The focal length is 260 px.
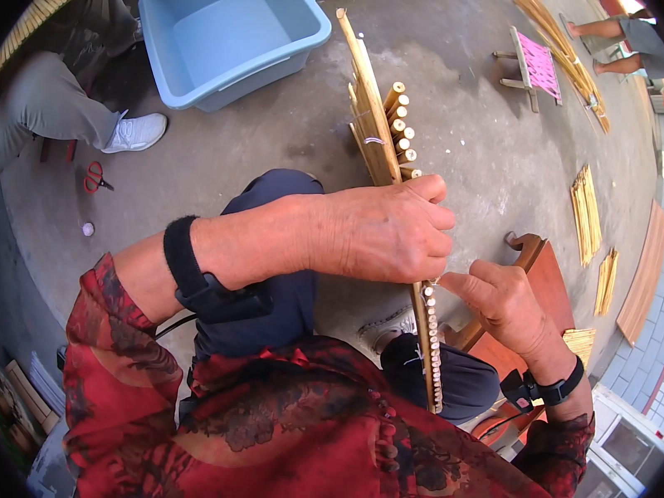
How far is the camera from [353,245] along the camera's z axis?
17.2cm

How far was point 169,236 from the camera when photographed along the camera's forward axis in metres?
0.15

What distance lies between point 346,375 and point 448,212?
0.813 ft

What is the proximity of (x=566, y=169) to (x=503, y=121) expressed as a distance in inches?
19.68

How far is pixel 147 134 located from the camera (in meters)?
0.51

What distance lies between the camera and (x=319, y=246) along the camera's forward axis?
0.566 feet

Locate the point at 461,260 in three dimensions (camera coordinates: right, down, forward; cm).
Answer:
(42.3, 3.8, 75.7)

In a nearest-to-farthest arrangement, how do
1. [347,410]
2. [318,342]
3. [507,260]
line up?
[347,410], [318,342], [507,260]

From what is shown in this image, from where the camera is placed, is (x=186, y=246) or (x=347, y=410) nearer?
(x=186, y=246)

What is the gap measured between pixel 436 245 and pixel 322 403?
16.7 centimetres

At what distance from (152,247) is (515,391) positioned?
0.39m

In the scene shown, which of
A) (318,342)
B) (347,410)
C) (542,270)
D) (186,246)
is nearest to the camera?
(186,246)

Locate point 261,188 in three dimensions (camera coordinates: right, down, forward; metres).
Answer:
(-0.068, -0.058, 0.233)

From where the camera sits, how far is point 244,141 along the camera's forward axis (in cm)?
59.9

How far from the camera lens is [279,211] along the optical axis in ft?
0.56

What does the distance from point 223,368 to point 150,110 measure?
704 millimetres

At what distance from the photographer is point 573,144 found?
0.76 metres

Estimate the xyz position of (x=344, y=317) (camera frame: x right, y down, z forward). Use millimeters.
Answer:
(37, 203, 738)

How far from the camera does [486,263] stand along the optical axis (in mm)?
213

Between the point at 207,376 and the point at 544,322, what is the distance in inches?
16.08

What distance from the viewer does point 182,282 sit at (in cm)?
15.1

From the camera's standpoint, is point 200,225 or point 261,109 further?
point 261,109

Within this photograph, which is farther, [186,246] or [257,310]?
[257,310]
